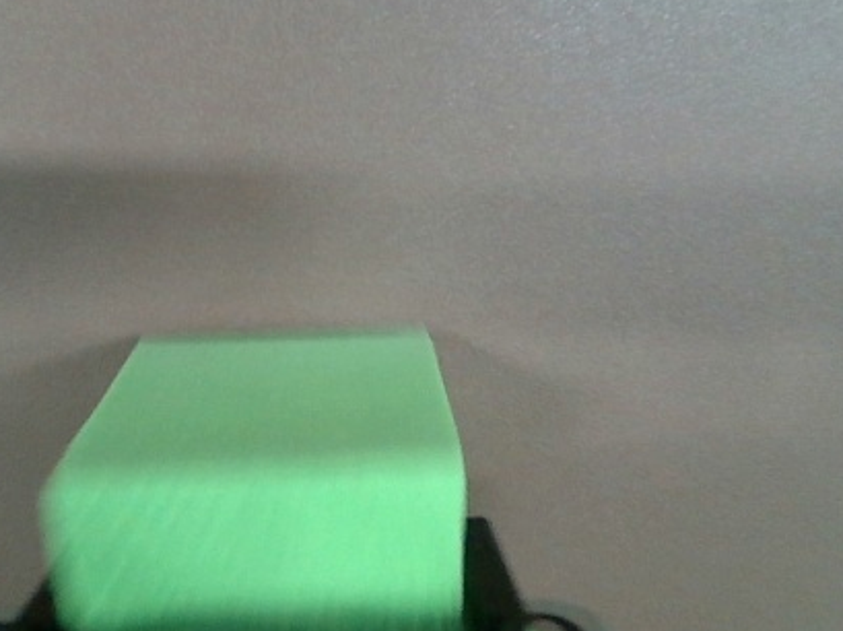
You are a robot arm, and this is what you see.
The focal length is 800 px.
Operator: Say the move that gets the fingers lined up with the green block. Give it in cm. Just the number. Positive means right and down.
Robot: [-0.2, -3.0]
